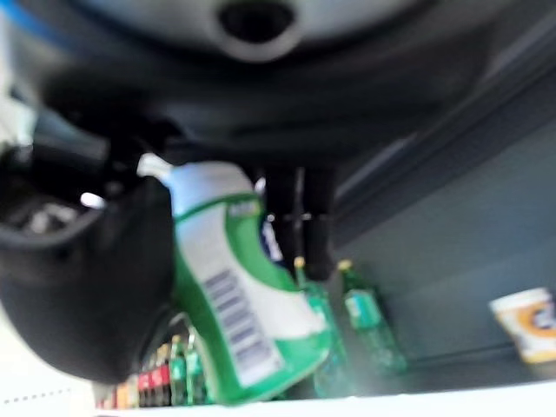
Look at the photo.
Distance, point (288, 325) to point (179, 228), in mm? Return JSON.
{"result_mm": 47}
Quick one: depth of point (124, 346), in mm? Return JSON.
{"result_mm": 71}
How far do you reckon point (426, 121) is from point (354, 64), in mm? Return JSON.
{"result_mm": 27}
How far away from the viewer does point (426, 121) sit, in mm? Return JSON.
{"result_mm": 66}
